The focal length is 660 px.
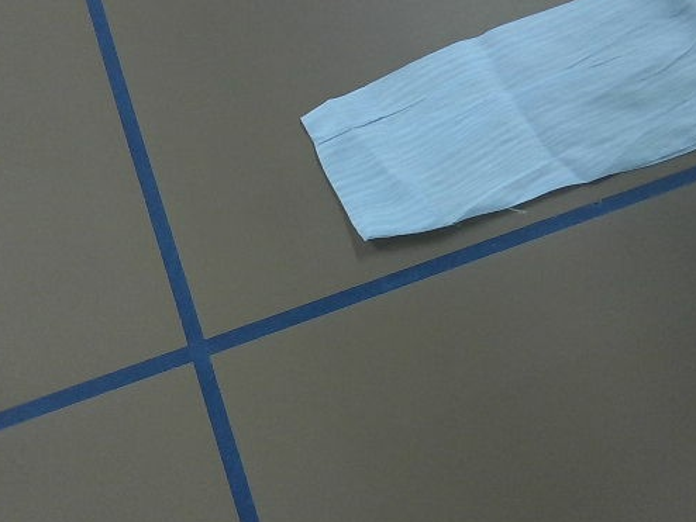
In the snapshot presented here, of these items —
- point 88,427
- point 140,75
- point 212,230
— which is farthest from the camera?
point 140,75

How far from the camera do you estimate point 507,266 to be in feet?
1.335

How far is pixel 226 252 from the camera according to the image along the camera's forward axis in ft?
1.325

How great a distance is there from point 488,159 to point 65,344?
284 millimetres

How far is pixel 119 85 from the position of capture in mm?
434

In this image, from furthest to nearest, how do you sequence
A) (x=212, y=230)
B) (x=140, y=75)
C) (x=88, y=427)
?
(x=140, y=75) > (x=212, y=230) > (x=88, y=427)

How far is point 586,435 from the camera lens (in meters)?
0.380

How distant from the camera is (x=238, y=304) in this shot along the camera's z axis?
15.56 inches

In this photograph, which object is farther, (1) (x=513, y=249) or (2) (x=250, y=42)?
(2) (x=250, y=42)

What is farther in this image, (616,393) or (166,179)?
(166,179)

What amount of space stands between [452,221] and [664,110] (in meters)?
0.169

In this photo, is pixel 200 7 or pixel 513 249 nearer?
pixel 513 249

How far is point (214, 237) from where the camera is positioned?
40.6cm

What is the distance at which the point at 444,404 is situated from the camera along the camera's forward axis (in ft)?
1.255

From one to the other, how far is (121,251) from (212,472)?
0.143 m

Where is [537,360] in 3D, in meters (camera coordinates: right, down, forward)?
(0.112, 0.059, 0.391)

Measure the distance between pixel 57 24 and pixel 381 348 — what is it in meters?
0.313

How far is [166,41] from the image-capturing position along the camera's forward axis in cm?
44.4

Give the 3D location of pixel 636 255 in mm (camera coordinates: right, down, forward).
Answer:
(180, -4, 411)

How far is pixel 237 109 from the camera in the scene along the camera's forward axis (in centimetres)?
43.2

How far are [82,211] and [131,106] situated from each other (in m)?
0.078

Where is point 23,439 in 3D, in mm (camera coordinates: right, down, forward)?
(-183, 101, 370)

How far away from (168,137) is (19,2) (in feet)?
0.501
